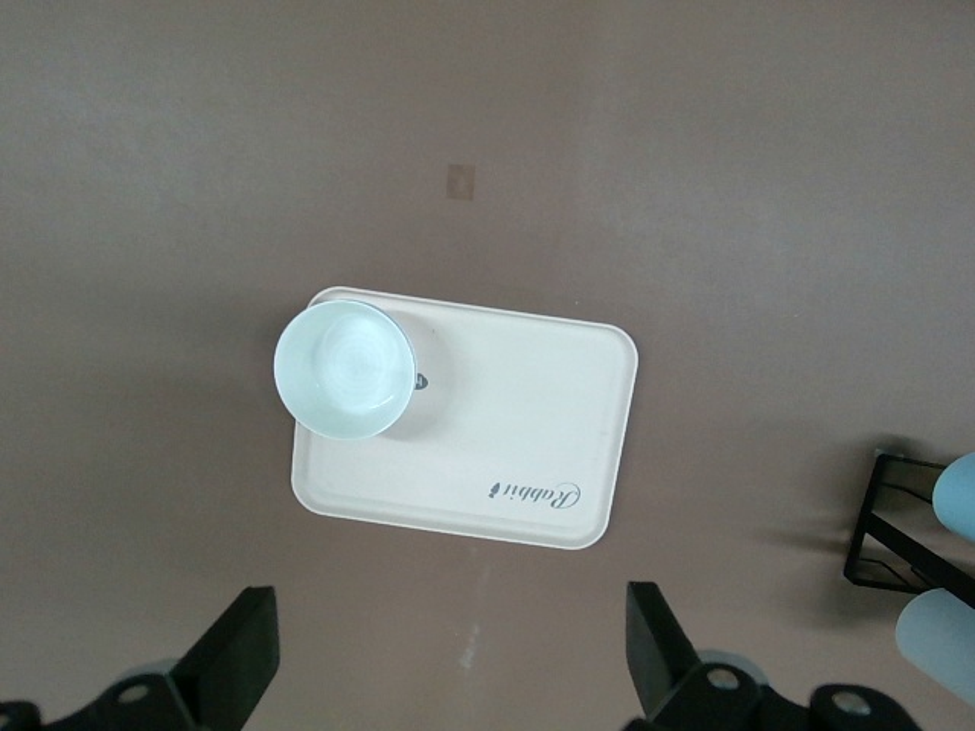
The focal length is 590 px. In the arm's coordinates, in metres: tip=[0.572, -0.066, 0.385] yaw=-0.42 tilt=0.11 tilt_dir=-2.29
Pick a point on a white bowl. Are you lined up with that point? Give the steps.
White bowl: pixel (343, 357)
Spot straight below the gripper: (494, 358)
Error right in the picture: about -0.134 m
Error up in the picture: about 0.007 m
Picture right, in the arm's axes = (cos(yaw), sin(yaw)) = (cos(-0.42), sin(-0.42)) = (0.913, -0.408)
Picture up, in the arm's axes = (-sin(yaw), cos(yaw)) = (0.408, 0.913)
Move = error right * picture right + error up * picture up = -0.134 * (0.913, -0.408) + 0.007 * (0.408, 0.913) = (-0.119, 0.061) m
Target = tip + move = (0.572, -0.066) + (-0.119, 0.061) = (0.453, -0.005) m
Length of the move = sqrt((-0.119)^2 + 0.061^2) = 0.134 m
Lined up (within 0.02 m)? 0.134 >= 0.02, so no
